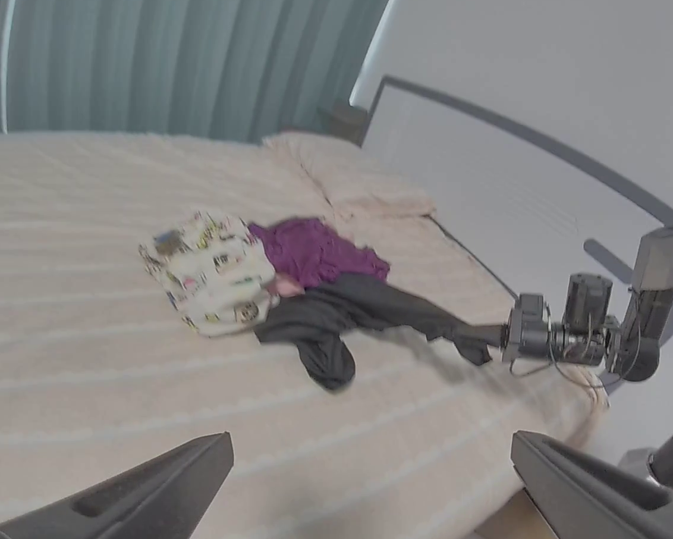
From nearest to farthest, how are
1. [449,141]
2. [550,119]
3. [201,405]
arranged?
[201,405] → [550,119] → [449,141]

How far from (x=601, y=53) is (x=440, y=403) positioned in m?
0.96

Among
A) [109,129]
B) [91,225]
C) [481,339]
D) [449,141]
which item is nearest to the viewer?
[481,339]

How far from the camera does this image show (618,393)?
52.6cm

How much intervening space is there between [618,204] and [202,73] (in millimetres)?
1695

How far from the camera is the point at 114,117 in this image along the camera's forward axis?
123.3cm

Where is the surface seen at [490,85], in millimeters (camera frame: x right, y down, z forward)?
(498, -621, 867)

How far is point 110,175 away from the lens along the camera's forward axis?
74.6 centimetres

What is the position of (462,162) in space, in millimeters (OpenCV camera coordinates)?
(421, -367, 966)

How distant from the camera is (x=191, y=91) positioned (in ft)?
4.35

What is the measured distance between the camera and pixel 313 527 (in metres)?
0.27

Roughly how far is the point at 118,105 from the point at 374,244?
1388 mm

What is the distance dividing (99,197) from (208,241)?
1.359 ft

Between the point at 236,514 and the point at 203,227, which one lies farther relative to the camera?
the point at 203,227

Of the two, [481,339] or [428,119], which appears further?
[428,119]

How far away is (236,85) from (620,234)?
166.8 cm

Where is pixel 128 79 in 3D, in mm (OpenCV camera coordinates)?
(-968, -874, 1160)

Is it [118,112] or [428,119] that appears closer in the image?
[428,119]

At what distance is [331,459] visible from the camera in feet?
1.11

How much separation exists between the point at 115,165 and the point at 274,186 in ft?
1.62

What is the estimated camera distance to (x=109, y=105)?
1188 mm

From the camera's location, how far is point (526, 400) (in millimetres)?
503

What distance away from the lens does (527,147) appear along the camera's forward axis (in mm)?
758
